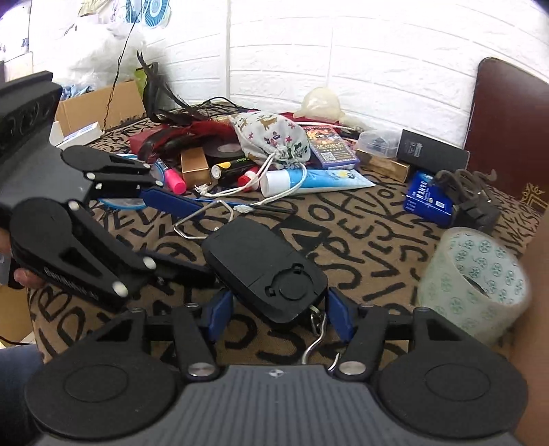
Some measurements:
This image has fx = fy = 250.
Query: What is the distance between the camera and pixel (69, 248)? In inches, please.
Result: Around 3.9 inches.
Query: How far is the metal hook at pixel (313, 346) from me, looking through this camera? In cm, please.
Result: About 13.7 centimetres from the camera.
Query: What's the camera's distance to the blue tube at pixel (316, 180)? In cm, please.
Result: About 26.0 centimetres.
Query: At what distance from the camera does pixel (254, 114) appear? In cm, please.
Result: 30.3 centimetres, roughly.
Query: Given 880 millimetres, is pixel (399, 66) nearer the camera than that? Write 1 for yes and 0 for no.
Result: 1
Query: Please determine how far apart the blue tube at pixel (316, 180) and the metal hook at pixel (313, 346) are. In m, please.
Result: Roughly 0.174 metres in a straight line.
